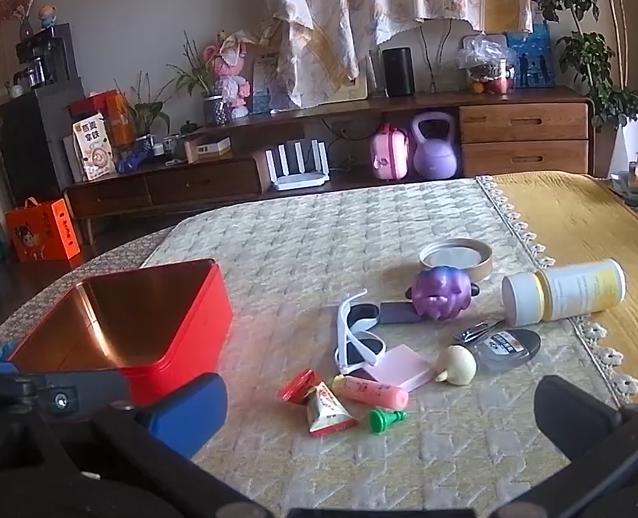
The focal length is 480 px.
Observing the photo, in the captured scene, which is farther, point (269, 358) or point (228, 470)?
point (269, 358)

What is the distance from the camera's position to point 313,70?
76.73 inches

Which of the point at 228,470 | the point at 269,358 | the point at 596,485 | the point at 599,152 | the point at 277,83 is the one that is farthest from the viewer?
the point at 277,83

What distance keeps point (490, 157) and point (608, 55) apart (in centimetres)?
66.7

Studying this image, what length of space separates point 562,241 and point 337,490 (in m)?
0.402

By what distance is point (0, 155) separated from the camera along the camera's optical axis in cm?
243.0

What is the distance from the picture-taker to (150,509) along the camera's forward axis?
0.056m

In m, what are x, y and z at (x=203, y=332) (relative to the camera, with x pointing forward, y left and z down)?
(0.399, 0.100, 0.062)

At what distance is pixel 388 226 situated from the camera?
633 millimetres

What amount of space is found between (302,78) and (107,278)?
1.676m

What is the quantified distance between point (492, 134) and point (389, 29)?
609mm

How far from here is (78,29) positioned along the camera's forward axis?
7.286ft

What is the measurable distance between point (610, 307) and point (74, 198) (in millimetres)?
2504

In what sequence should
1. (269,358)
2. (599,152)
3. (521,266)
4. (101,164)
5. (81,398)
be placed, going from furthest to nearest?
(101,164)
(599,152)
(521,266)
(269,358)
(81,398)

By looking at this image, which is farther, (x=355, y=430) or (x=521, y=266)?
(x=521, y=266)

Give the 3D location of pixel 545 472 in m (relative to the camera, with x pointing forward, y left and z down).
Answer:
(0.241, -0.131, 0.128)

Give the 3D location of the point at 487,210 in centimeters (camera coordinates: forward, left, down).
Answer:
(63.0, -23.2, -6.8)

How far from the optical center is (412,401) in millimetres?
327

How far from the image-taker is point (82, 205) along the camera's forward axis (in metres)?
2.293

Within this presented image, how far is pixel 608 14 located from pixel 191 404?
6.626ft

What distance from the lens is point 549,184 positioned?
0.685 meters

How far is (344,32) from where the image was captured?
180.7 cm

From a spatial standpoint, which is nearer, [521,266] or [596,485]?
[596,485]
